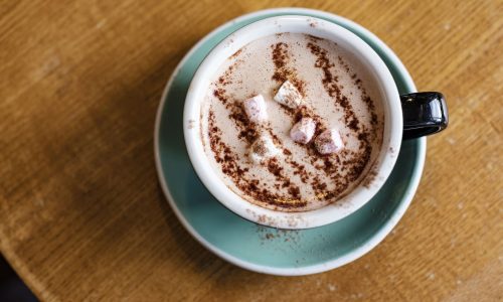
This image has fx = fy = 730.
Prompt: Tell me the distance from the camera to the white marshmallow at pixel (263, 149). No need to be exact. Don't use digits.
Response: Thirty-seven centimetres

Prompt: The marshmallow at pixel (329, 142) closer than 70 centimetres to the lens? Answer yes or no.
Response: Yes

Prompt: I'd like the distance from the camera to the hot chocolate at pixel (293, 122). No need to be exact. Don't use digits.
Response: Thirty-eight centimetres

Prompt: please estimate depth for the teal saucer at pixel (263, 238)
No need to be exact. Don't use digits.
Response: Forty-two centimetres

